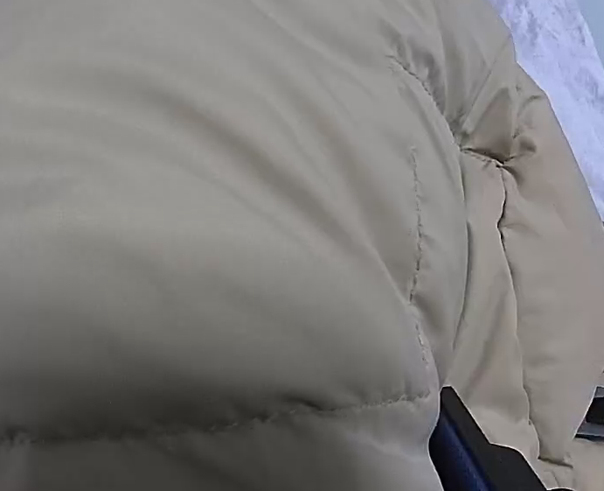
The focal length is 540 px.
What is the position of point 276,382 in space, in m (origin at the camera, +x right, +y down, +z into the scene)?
(-0.003, 0.017, 0.064)

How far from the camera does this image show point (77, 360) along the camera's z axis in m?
0.058

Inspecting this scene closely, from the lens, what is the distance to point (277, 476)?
6.2cm

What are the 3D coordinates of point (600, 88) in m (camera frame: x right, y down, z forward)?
(0.325, -0.167, 0.502)

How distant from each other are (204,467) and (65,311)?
2.5cm

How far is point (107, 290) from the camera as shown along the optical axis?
0.196ft

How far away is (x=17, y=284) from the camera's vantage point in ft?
0.193

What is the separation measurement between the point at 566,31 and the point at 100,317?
22.96 inches

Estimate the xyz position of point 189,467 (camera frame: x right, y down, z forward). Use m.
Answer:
(-0.013, 0.027, 0.060)

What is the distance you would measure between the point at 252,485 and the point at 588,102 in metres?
0.539

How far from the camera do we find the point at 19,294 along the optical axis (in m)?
0.059

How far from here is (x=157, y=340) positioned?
0.060 m

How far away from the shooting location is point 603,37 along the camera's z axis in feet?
3.613

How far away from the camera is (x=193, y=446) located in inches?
2.39

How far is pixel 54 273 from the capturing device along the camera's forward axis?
0.059 meters
